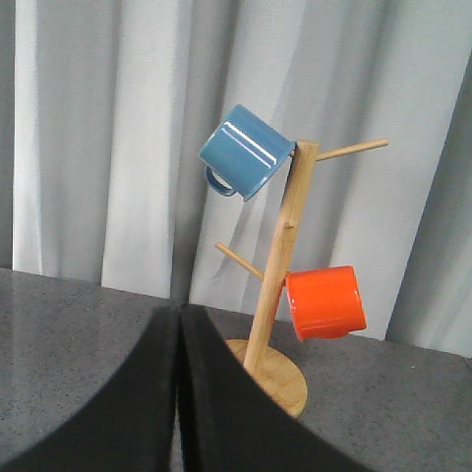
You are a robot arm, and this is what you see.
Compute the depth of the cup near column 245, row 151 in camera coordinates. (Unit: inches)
Looks like 17.4 inches.
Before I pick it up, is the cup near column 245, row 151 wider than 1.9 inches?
yes
